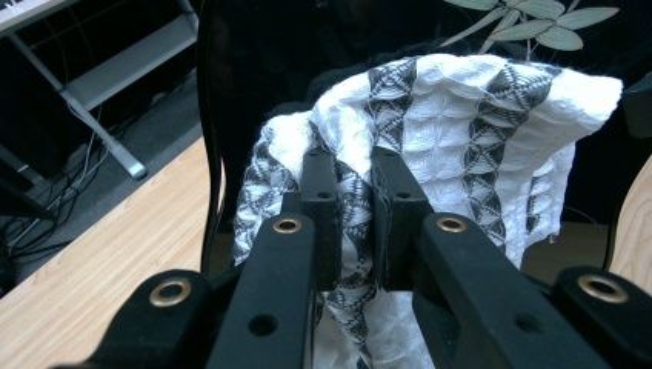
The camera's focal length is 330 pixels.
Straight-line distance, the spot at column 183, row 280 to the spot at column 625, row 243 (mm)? About 310 mm.
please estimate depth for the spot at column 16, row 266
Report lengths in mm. About 1331 mm.
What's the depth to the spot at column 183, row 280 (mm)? About 62 mm.
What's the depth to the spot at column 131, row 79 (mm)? About 1692 mm.
